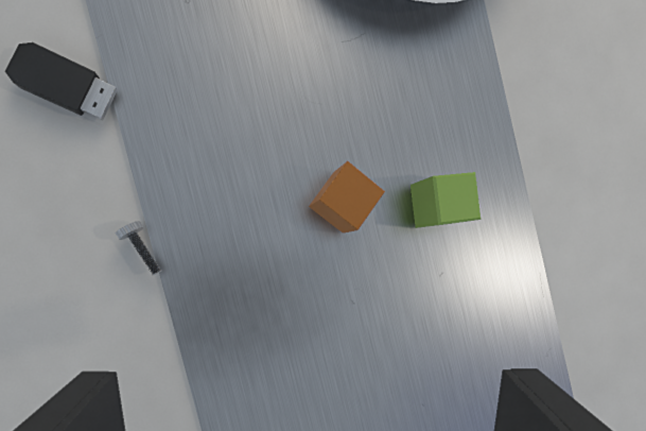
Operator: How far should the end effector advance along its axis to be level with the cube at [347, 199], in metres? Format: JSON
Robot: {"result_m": 0.120}
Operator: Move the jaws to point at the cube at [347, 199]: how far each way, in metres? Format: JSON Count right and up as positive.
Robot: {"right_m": 0.023, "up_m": 0.045}
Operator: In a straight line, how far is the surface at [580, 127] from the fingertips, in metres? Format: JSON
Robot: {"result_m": 0.312}
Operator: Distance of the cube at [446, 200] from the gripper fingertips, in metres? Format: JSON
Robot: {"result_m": 0.163}
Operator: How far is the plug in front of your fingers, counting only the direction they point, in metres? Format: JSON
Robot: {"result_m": 0.123}
